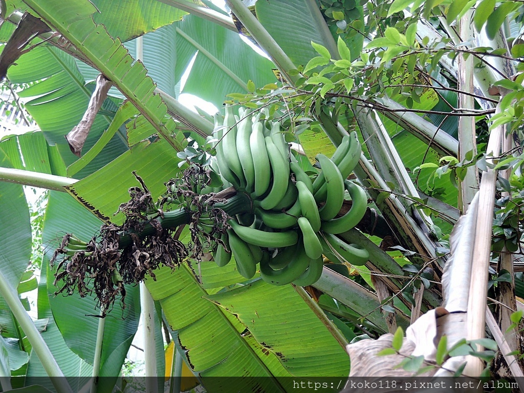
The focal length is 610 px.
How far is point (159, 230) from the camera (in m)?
1.188
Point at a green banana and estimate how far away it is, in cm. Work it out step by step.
Pixel: (245, 149)
Edge pixels: (242, 111), (248, 191)
Size in the image = sqrt((248 - 242)^2 + (191 - 111)^2) = 80 px
Actual size ≈ 17.6 cm
Depth = focal length * actual size / size in the image = 610 * 17.6 / 80 = 134.2 cm
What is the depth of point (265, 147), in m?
1.338
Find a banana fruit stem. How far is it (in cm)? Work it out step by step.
Pixel: (186, 216)
Edge pixels: (121, 237), (250, 198)
Size in the image = sqrt((250 - 121)^2 + (237 - 198)^2) = 135 px
Actual size ≈ 27.5 cm
Depth = focal length * actual size / size in the image = 610 * 27.5 / 135 = 124.3 cm
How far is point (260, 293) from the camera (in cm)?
189.1
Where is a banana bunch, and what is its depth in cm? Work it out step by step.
Pixel: (285, 203)
Edge pixels: (229, 106), (322, 269)
Size in the image = sqrt((322 - 229)^2 + (269 - 106)^2) = 188 px
Actual size ≈ 41.5 cm
Depth = focal length * actual size / size in the image = 610 * 41.5 / 188 = 134.7 cm
